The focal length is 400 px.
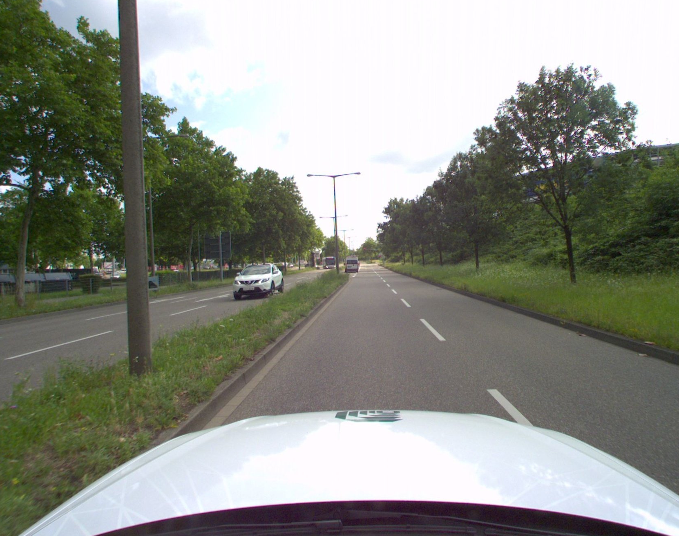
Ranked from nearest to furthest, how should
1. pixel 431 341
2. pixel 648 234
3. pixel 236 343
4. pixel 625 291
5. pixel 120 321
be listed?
pixel 236 343 < pixel 431 341 < pixel 625 291 < pixel 120 321 < pixel 648 234

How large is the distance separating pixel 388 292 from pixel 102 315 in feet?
39.4

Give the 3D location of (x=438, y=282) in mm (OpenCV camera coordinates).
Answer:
(6414, 933, 24990)

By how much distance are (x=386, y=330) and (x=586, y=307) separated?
4.71m

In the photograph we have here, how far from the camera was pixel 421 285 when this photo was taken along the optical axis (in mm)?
25140

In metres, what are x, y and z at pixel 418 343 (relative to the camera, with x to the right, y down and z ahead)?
(1.51, 1.40, 7.46)

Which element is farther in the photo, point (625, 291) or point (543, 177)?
point (543, 177)

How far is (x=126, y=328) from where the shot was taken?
35.8 feet

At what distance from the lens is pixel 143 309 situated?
16.7m

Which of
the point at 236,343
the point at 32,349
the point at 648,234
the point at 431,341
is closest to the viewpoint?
the point at 236,343

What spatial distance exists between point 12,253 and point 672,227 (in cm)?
4342

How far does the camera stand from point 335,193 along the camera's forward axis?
131 feet

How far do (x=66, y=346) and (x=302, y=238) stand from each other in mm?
65424

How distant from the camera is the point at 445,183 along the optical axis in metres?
31.0

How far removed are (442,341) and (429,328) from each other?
1374 mm

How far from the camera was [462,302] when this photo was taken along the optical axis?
47.2 ft

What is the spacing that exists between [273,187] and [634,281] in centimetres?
4923

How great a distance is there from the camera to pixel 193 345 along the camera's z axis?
571cm

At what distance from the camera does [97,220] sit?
22084 millimetres

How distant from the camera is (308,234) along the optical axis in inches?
2820

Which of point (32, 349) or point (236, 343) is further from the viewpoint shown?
point (32, 349)

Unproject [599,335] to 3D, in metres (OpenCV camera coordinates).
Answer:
(5.08, 1.29, 7.45)

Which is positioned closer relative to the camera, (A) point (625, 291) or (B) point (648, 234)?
(A) point (625, 291)
